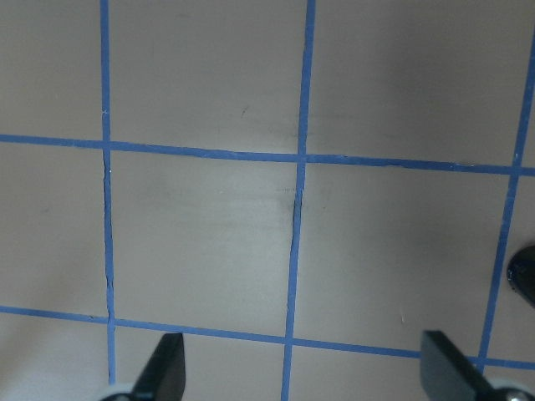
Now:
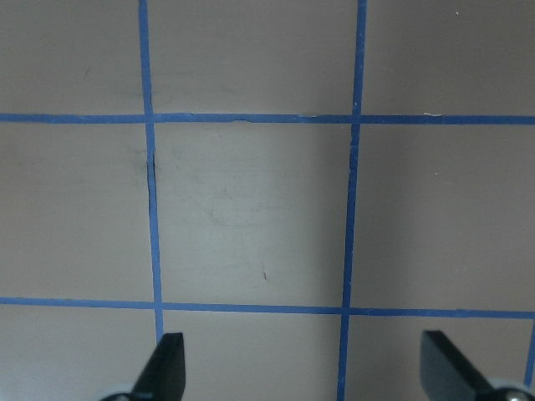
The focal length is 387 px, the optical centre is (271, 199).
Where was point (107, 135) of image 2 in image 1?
[258, 172]
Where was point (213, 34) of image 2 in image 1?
[377, 80]
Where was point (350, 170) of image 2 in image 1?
[503, 221]
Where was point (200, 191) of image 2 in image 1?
[344, 232]
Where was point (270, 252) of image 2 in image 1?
[409, 297]
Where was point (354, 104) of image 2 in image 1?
[515, 155]
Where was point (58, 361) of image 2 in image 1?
hidden
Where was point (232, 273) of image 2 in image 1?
[368, 315]
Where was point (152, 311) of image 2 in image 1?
[282, 346]
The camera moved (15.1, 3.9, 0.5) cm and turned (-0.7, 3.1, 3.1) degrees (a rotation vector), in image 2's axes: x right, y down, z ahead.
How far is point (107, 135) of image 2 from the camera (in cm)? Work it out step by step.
In image 1: (258, 172)
Lens distortion: small
Without the rotation = (258, 172) rotated by (0.7, -3.1, -3.1) degrees = (235, 168)
Shift in x = 235 − 107 = 128 px
Pixels from centre = 235 − 271 = -36 px
Depth = (focal length × move right − pixels from centre × move ahead) / shift = (387 × 15.1 − (-36) × 0.5) / 128 = (5843.7 − (-18)) / 128 = 5861.7 / 128 = 45.8 cm
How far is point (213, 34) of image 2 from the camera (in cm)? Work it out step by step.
In image 1: (377, 80)
Lens distortion: small
Without the rotation = (377, 80) rotated by (0.7, -3.1, -3.1) degrees = (349, 71)
Shift in x = 349 − 213 = 136 px
Pixels from centre = 349 − 271 = 78 px
Depth = (focal length × move right − pixels from centre × move ahead) / shift = (387 × 15.1 − 78 × 0.5) / 136 = (5843.7 − 39) / 136 = 5804.7 / 136 = 42.7 cm
